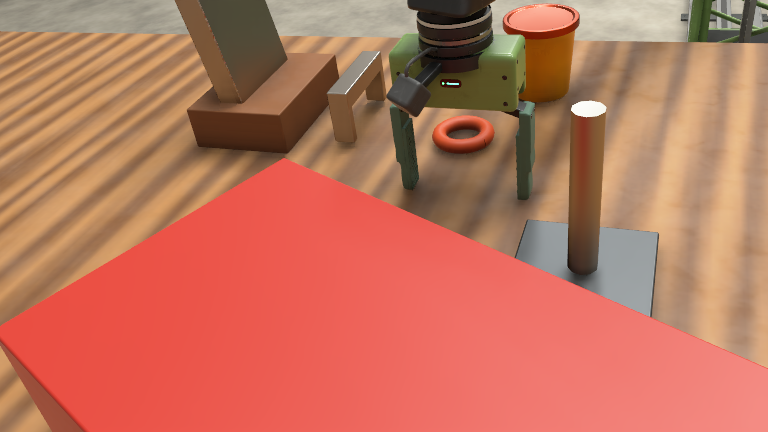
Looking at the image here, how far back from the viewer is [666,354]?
33.9cm

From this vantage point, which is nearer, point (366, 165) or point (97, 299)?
point (97, 299)

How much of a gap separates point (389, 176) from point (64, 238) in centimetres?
33.5

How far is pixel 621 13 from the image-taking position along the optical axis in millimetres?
3191

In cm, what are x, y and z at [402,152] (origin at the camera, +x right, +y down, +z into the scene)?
(1.8, -6.1, 70.6)

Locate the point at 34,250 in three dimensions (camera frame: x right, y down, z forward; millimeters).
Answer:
(-348, 34, 728)

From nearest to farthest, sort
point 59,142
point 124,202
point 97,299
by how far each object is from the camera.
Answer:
point 97,299
point 124,202
point 59,142

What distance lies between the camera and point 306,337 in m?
0.38

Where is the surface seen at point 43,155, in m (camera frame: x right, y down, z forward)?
(-0.416, -0.074, 0.896)

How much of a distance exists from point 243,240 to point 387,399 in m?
0.16

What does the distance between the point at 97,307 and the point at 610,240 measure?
0.40 metres

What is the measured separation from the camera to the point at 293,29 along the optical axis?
354.1 cm

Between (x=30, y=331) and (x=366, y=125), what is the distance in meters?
0.51

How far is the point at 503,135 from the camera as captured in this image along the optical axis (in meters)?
0.80

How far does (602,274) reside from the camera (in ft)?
1.88

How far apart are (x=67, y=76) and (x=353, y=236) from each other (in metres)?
0.83

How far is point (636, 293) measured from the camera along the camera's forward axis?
55.1cm

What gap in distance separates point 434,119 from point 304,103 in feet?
0.50

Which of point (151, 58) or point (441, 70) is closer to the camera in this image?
point (441, 70)

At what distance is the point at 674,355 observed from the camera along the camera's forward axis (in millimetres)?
338

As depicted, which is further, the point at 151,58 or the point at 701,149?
the point at 151,58

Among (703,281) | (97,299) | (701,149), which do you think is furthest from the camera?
(701,149)

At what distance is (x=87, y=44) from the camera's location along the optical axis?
3.947 ft
